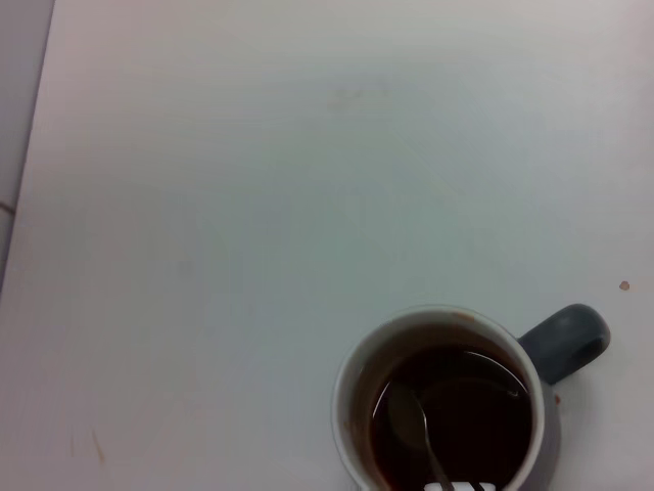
Range to the bowl located at (407, 412), in mm? No need to be exact.
It's roughly 308 millimetres from the lens.
Tell me the distance between the bowl located at (407, 412) and the point at (383, 229). (in mm) No need to be exact.
Close to 106 millimetres.
Is the point at (420, 56) nearer to the camera than the point at (624, 187), or the other way round?
The point at (624, 187) is the nearer one.
From the camera, how far is the point at (383, 229), in mm? No need to be exact.
Roughly 361 millimetres from the viewpoint.
